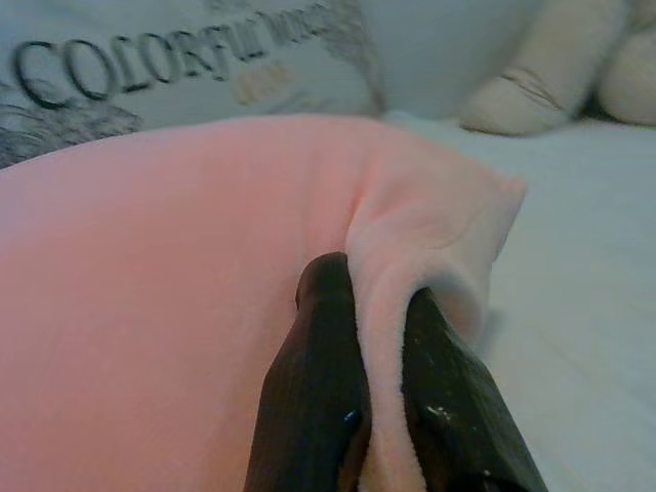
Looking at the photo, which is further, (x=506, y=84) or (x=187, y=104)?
(x=506, y=84)

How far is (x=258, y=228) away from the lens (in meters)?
0.121

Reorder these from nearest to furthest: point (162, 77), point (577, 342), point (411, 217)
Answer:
1. point (411, 217)
2. point (577, 342)
3. point (162, 77)

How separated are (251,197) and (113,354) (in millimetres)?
60

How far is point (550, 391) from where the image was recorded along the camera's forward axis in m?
0.350

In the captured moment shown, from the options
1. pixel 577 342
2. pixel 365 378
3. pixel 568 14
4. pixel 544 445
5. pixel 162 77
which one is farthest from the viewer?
pixel 568 14

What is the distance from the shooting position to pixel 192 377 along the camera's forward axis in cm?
8.6

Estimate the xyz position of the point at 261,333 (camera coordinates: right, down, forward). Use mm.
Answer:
(-14, 20, 93)

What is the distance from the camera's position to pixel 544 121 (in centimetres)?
87.9

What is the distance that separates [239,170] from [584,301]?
0.431 meters

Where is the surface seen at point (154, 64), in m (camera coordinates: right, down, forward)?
(-0.201, -0.210, 0.485)

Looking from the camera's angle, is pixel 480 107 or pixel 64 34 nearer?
pixel 64 34

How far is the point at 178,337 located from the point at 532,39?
3.455ft

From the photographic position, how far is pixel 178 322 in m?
0.096

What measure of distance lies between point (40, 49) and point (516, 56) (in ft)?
3.017

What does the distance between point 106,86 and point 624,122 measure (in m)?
0.963

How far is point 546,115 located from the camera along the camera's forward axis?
87.8 cm

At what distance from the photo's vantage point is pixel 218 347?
9.1 cm

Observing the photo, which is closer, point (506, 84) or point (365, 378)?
point (365, 378)

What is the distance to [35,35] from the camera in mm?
380

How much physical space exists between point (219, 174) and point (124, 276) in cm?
4.6

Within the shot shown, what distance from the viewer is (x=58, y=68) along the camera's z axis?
0.394 metres

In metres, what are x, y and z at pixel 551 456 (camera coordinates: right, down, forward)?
(0.162, 0.153, 0.303)
